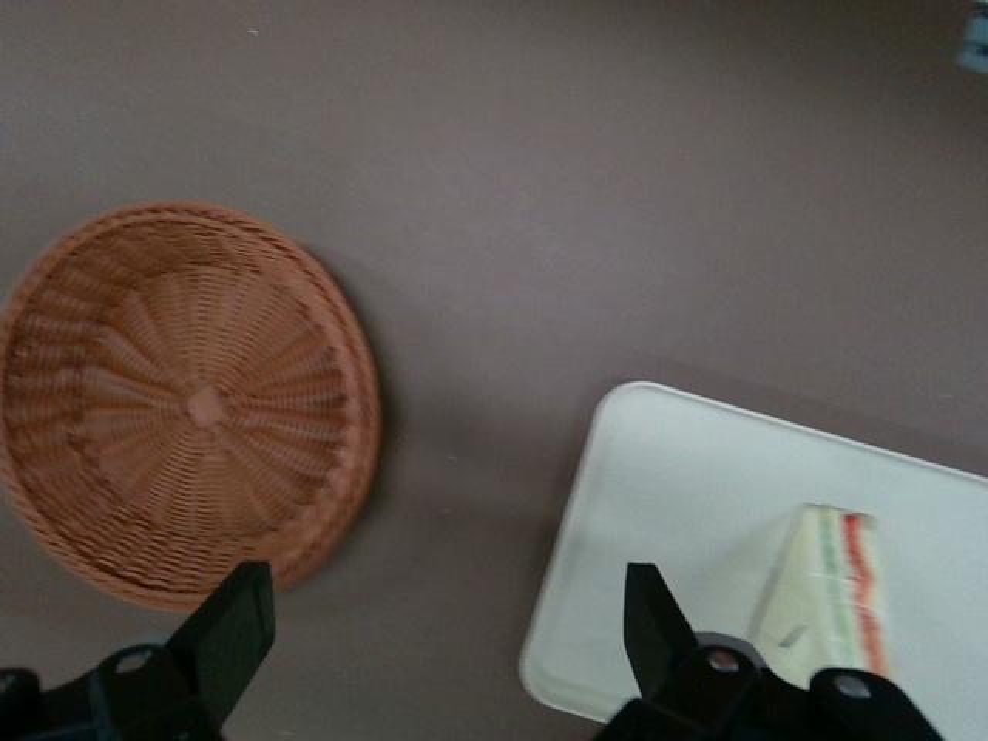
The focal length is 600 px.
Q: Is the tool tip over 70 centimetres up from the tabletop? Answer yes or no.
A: No.
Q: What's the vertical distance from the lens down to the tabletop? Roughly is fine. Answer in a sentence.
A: It's 46 centimetres up.
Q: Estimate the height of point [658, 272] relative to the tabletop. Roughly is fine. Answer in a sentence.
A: It's 0 centimetres up.
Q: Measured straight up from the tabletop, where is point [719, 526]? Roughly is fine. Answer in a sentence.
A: Its height is 0 centimetres.
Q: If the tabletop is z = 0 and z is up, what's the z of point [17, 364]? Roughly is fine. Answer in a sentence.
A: Its height is 5 centimetres.
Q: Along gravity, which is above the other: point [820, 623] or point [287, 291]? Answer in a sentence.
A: Point [820, 623] is higher.
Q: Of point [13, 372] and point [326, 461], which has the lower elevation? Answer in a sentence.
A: It's point [326, 461].
